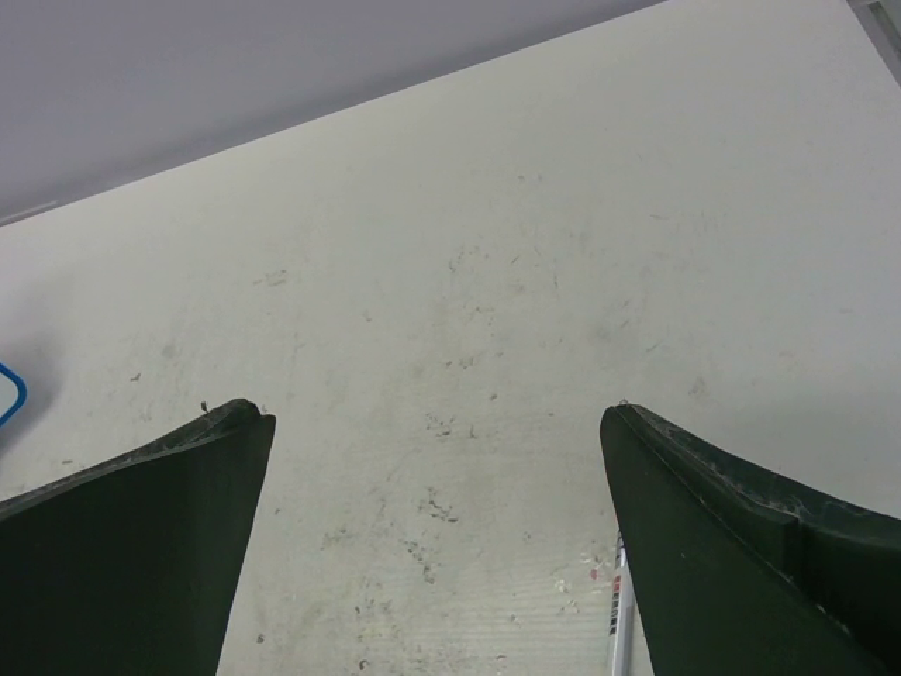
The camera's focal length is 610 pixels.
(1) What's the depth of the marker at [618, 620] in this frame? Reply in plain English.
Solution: The image puts the marker at [618, 620] at a depth of 0.327 meters.
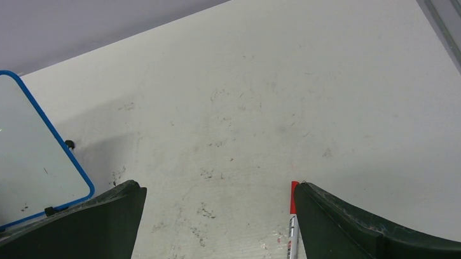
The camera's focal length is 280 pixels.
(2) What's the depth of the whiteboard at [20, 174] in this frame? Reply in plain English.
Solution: The image puts the whiteboard at [20, 174] at a depth of 0.423 meters.
